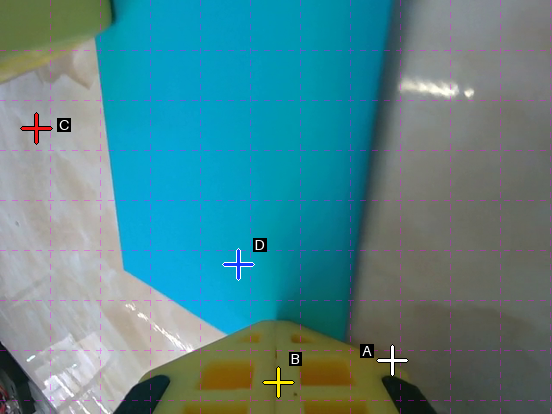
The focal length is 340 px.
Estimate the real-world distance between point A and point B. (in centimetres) 2.8
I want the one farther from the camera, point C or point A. point C
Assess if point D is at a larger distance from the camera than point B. Yes
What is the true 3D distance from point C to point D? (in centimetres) 11.8
